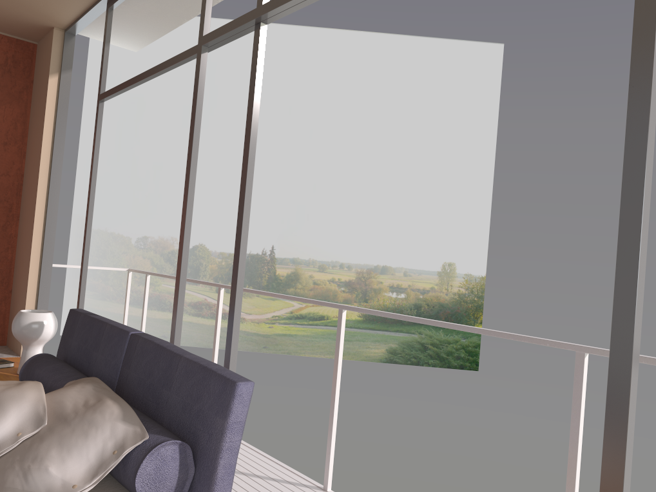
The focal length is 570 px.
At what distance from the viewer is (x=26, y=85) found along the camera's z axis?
5397 mm

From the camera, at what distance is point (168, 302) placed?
2180cm

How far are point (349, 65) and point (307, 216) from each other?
239 inches

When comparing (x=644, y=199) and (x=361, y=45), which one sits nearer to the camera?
(x=644, y=199)

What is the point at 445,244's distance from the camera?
21.9 m

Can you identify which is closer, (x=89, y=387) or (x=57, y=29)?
(x=89, y=387)

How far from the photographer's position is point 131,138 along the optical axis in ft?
72.1

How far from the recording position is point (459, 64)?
22.2 m

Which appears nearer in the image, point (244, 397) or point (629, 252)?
point (629, 252)

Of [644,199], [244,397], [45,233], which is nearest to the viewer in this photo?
[644,199]

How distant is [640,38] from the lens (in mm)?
1276

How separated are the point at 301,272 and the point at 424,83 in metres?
8.74

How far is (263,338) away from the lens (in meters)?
21.8

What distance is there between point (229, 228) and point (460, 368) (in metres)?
10.3

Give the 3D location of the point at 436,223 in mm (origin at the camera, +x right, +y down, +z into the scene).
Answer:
(4175, -855, 21965)

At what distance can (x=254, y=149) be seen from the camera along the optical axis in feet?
8.55

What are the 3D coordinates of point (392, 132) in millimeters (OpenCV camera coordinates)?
(2477, -4367, 22061)

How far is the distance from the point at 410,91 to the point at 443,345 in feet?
32.3

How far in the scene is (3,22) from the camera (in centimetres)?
499

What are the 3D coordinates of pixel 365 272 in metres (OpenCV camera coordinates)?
(1.42, 1.00, 21.90)

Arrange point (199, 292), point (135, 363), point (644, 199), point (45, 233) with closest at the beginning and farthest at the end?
point (644, 199), point (135, 363), point (45, 233), point (199, 292)

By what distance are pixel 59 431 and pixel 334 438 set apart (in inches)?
65.8

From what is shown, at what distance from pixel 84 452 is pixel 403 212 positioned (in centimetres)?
2071
